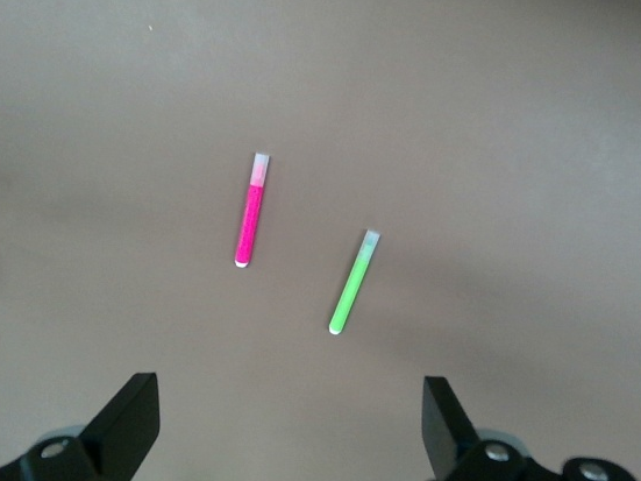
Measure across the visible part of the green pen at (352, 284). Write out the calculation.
Physical size ≈ 13.5 cm
Edges: (333, 334), (374, 230)
Size in the image = √((374 − 333)² + (334 − 230)²) = 112 px
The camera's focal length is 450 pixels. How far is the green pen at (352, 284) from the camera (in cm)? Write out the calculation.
Distance from the camera = focal length × physical size ÷ size in the image = 450 × 13.5 ÷ 112 = 54.2 cm
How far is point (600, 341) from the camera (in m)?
0.542
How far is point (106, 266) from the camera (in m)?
0.534
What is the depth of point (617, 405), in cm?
56.0
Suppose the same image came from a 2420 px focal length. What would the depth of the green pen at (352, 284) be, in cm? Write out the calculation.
Distance from the camera = focal length × physical size ÷ size in the image = 2420 × 13.5 ÷ 112 = 291.7 cm
